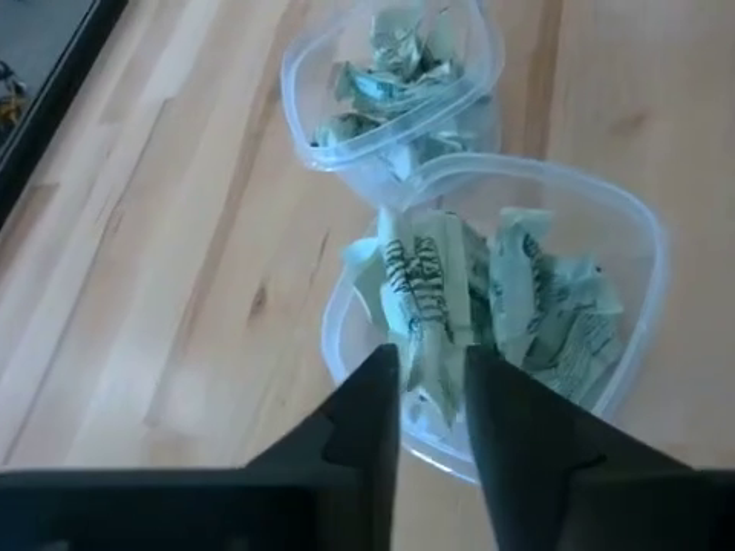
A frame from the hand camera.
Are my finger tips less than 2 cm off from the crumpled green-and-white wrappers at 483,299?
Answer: Nope.
